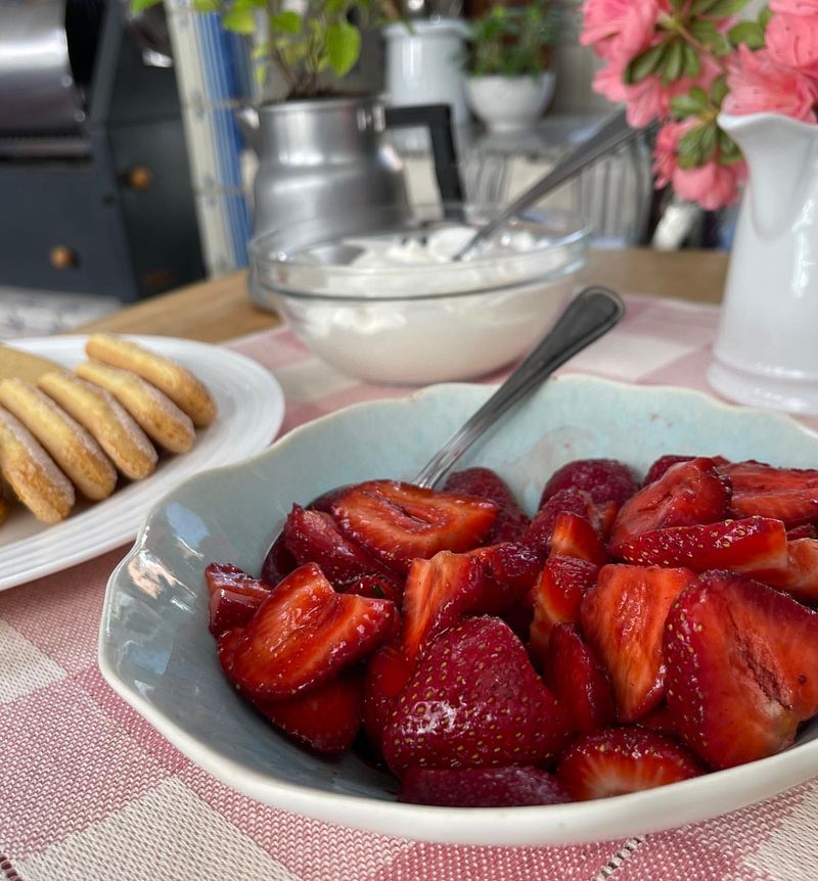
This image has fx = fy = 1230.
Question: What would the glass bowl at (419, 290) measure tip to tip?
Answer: About 168 mm

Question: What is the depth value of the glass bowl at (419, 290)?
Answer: About 617 mm

